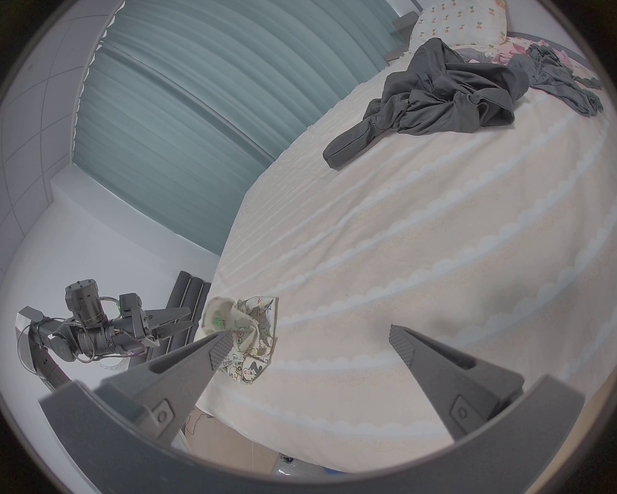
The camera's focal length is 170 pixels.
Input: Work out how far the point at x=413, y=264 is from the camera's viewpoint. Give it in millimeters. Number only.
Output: 182
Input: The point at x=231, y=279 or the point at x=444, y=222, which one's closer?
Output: point at x=444, y=222
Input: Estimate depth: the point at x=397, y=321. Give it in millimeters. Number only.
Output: 163
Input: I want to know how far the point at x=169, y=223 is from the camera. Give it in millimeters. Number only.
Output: 1808
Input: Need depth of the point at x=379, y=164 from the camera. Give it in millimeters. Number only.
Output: 312
